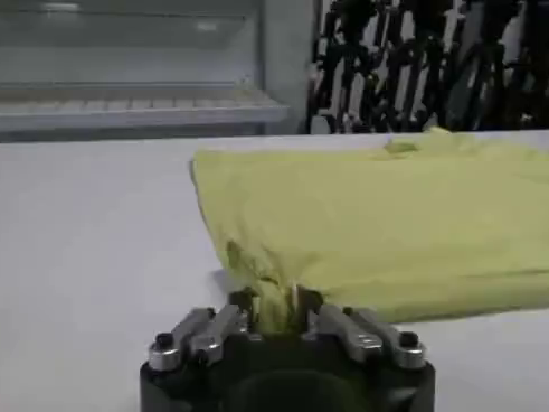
If you measured from the camera, how much farther would the spot at pixel (393, 177) be than the spot at pixel (493, 275)?
(a) 552 mm (b) 162 mm (c) 366 mm (d) 243 mm
Answer:
b
how far between the spot at pixel (454, 85) and the spot at pixel (170, 20)
(a) 1583 mm (b) 1077 mm (c) 2326 mm
Answer:
b
What's the 3D distance the spot at pixel (493, 275) to the spot at pixel (230, 92)?
(a) 1607 mm (b) 1044 mm
Answer:
b
the spot at pixel (217, 161) further than 200 mm from cam
(a) No (b) Yes
Answer:
b
